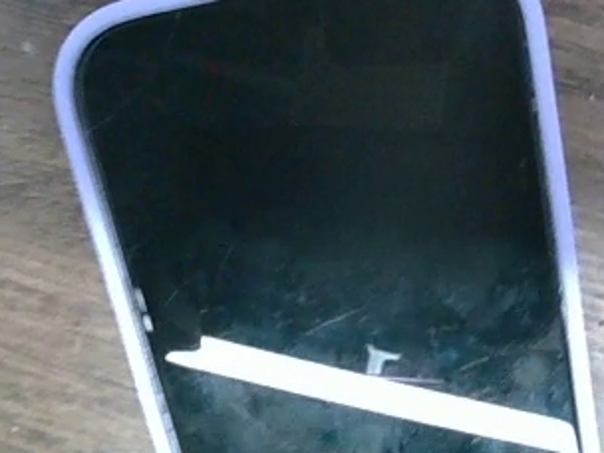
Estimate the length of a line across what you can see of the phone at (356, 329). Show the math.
Actual size ≈ 7.6 cm
Edge pixels: (127, 360), (580, 299)
Apparent size = √((580 - 127)² + (360 - 299)²) = 457 px
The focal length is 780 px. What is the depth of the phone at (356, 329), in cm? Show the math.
Depth = focal length · actual size / apparent size = 780 · 7.6 / 457 = 13.0 cm
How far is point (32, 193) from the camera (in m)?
0.137
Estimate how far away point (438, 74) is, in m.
0.118
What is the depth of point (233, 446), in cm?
13.5
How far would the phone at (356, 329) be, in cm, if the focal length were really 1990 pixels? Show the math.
Depth = focal length · actual size / apparent size = 1990 · 7.6 / 457 = 33.1 cm
